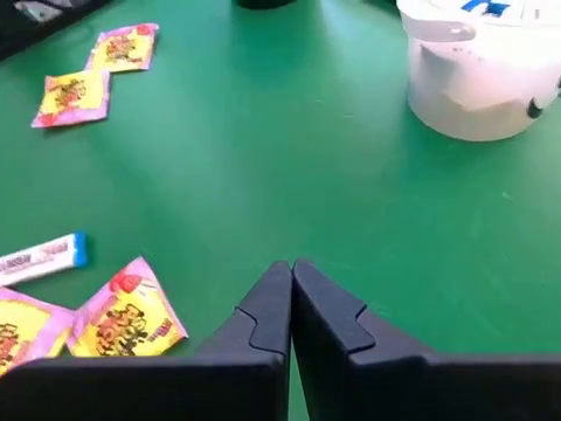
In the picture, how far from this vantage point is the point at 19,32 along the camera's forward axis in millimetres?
483

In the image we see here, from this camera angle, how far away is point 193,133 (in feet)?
1.210

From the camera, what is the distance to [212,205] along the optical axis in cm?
32.0

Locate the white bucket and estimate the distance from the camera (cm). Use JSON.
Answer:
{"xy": [501, 70], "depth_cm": 25.5}

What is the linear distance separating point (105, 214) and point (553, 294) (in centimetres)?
34.2

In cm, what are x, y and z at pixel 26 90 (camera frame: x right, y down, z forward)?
(-31.2, -14.7, 44.2)

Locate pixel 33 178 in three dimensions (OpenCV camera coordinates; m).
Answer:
(-0.247, -0.032, 0.361)

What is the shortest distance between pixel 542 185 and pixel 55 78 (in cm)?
50.1

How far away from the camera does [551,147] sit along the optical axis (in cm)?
31.4

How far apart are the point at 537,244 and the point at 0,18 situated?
2.071ft

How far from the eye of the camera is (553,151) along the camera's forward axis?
31.2cm

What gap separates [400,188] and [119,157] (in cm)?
26.0

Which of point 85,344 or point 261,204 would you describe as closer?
point 85,344

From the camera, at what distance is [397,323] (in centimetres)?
25.3

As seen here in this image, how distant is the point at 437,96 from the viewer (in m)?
0.304

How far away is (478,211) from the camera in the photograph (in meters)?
0.291

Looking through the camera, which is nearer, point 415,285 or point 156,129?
point 415,285

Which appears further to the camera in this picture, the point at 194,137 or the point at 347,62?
the point at 347,62
